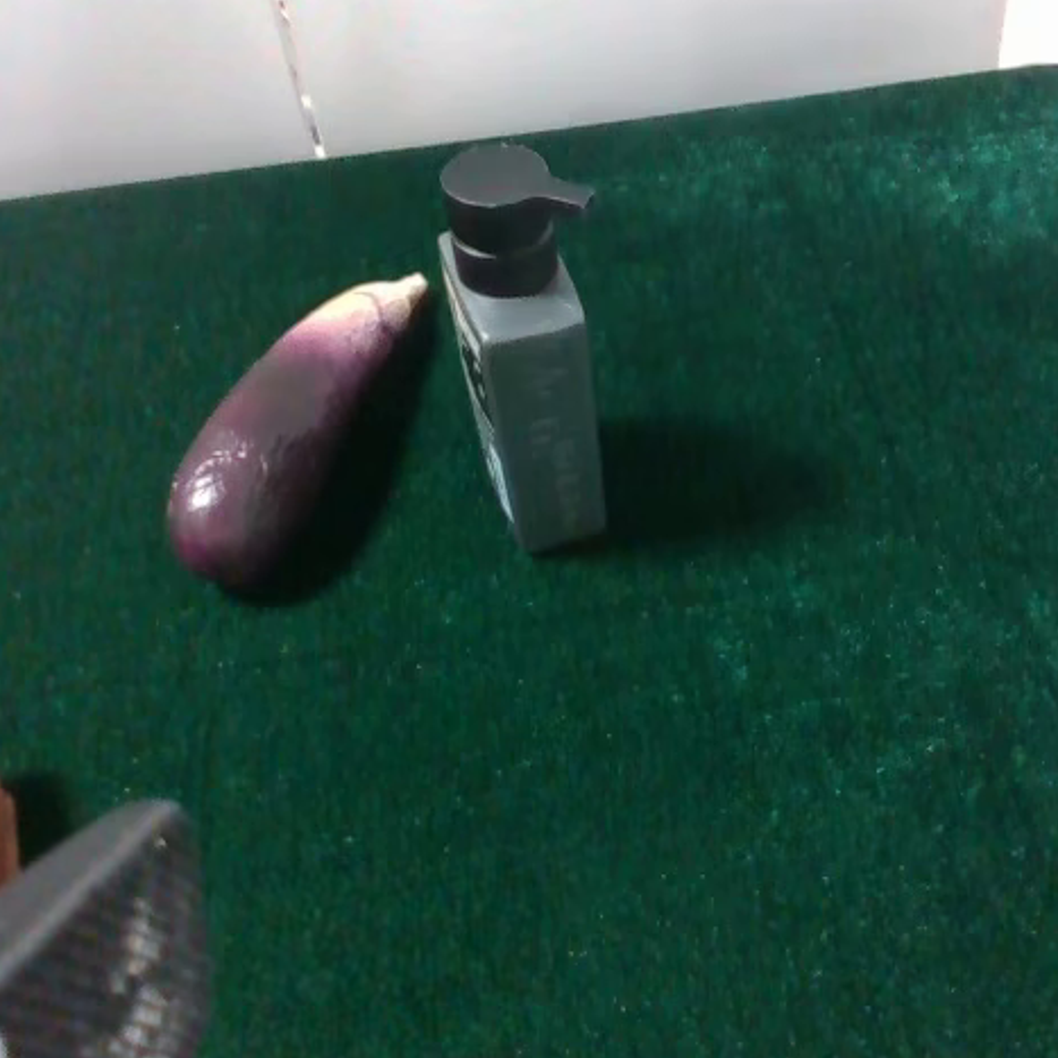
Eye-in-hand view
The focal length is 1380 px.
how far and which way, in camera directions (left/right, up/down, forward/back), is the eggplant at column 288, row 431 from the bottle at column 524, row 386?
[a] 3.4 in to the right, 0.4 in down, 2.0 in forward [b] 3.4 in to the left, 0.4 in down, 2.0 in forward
b
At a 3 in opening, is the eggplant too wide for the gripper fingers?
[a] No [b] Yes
a
